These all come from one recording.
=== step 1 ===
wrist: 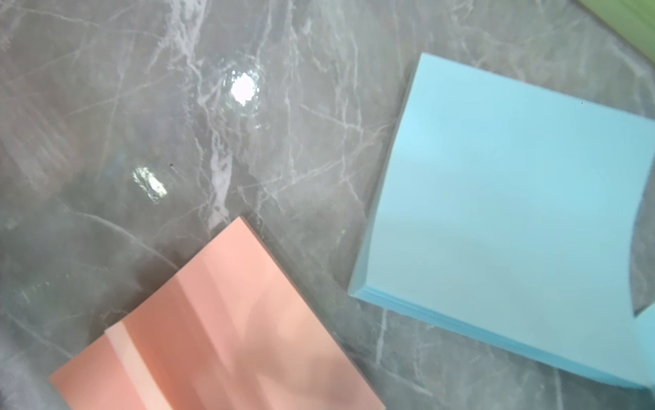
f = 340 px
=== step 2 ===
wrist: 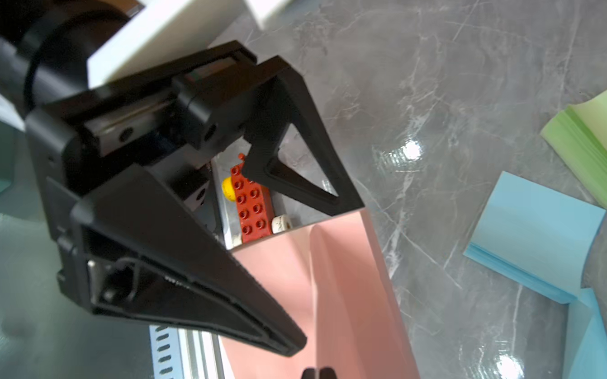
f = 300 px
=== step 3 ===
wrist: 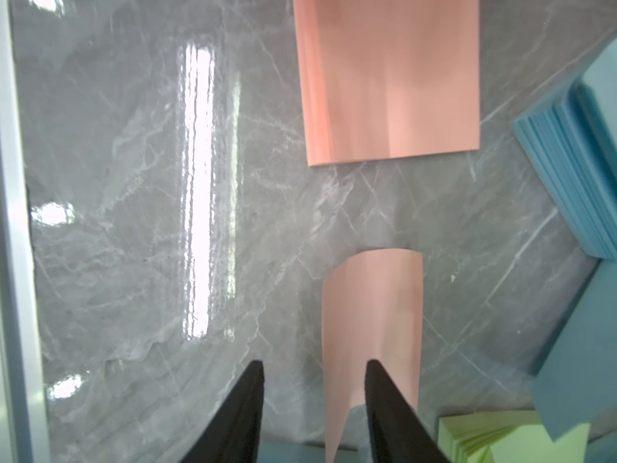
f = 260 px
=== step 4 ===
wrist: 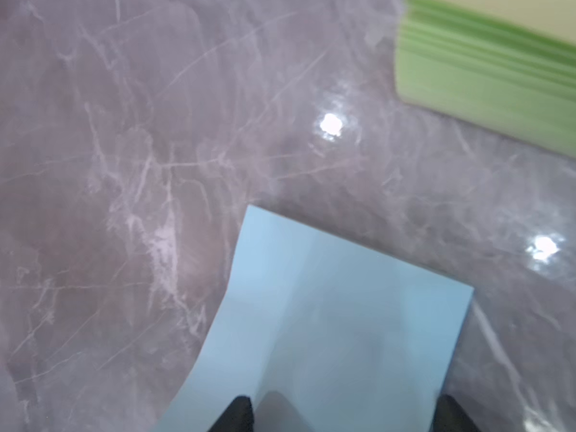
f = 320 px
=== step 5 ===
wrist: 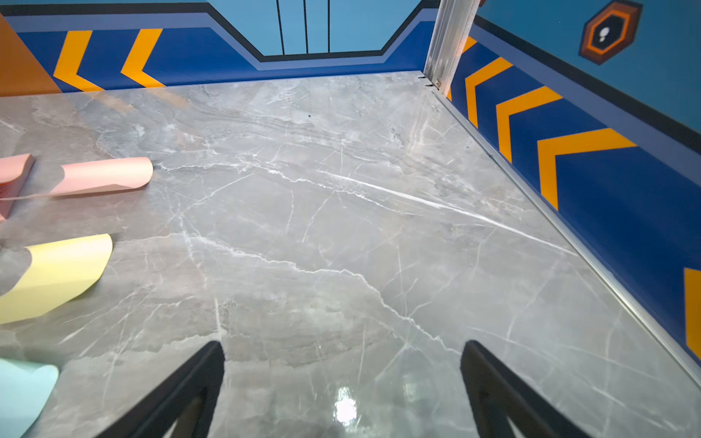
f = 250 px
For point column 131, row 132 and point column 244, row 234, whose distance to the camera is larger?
Point column 131, row 132
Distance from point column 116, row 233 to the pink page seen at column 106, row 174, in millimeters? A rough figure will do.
62mm
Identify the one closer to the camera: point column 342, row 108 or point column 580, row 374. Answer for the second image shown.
Point column 580, row 374
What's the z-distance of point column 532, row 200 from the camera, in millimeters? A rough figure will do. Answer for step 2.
241mm
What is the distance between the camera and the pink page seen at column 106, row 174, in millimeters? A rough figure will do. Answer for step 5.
219mm
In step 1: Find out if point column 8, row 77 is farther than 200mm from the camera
Nope
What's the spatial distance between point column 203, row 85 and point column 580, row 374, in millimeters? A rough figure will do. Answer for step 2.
298mm
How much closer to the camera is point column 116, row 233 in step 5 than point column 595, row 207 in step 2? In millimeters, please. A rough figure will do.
32mm
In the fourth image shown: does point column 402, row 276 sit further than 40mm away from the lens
Yep
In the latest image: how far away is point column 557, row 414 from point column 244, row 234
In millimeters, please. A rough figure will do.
194mm
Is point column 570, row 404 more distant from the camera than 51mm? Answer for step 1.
Yep
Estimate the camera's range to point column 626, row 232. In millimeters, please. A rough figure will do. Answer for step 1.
117mm
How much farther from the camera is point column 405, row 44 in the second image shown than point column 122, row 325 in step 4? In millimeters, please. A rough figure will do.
185mm
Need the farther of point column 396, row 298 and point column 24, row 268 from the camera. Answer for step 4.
Point column 24, row 268
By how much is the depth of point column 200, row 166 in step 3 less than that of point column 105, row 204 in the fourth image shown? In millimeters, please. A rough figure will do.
35mm
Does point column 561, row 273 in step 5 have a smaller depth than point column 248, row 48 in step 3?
Nope
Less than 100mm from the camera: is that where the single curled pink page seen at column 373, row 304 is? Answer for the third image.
Nope
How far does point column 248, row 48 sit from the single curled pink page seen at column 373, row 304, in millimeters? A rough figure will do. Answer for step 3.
123mm
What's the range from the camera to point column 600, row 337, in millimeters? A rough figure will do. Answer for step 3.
109mm
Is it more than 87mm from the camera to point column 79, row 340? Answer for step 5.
Yep
